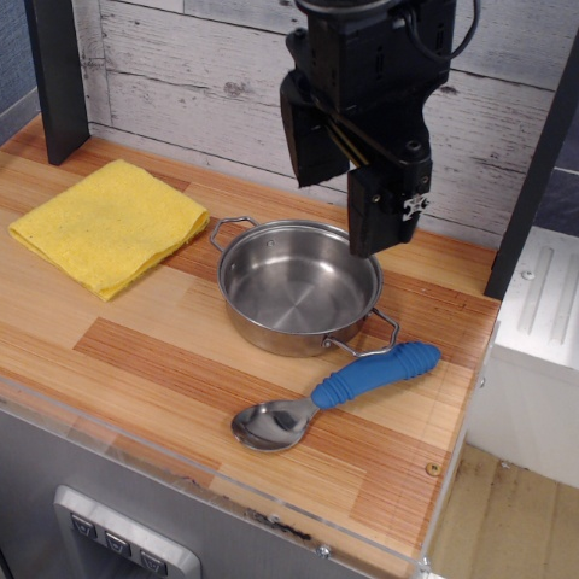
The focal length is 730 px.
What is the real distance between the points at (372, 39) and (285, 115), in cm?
7.6
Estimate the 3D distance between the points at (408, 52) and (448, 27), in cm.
1.6
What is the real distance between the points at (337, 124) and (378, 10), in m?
0.065
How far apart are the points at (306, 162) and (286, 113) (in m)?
0.027
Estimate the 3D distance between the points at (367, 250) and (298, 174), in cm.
6.3
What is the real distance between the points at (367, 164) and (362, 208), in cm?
1.8
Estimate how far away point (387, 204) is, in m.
0.282
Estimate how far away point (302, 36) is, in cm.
31.7
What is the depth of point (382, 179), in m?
0.273
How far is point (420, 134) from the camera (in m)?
0.264
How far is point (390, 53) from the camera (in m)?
0.265
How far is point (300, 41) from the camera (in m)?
0.315
